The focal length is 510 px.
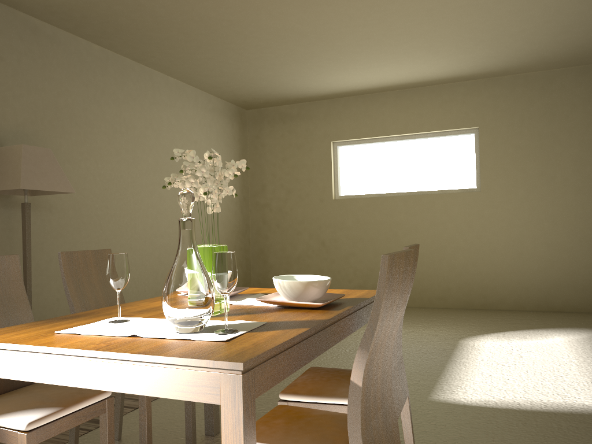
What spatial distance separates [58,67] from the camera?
4658 millimetres

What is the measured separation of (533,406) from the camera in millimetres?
3062

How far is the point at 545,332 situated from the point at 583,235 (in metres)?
1.71

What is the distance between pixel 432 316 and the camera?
6254 millimetres

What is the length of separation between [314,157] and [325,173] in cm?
30

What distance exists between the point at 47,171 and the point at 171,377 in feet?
10.5

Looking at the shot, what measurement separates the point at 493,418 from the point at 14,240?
377cm

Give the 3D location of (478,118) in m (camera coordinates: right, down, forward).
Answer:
(2.38, -1.34, 6.67)

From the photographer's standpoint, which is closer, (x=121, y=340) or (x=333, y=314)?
(x=121, y=340)

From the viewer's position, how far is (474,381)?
3.59 metres

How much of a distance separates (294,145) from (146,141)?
2.55m

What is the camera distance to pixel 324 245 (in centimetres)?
748

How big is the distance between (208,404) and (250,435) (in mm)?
1687

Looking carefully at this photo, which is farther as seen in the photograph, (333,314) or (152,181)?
(152,181)

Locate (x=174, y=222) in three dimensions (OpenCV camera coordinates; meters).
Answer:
(-1.46, 0.00, 6.19)

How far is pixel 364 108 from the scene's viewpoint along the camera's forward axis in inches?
286

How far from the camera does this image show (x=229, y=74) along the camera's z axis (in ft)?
20.2

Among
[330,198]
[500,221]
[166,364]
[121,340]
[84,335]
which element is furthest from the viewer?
[330,198]

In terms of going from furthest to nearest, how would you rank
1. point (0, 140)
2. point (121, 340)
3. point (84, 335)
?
1. point (0, 140)
2. point (84, 335)
3. point (121, 340)

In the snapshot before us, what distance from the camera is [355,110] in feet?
24.0

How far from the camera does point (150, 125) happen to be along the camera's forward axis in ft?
19.1

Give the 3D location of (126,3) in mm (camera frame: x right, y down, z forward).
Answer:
(-1392, -1796, 4220)

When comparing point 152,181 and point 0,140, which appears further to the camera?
point 152,181
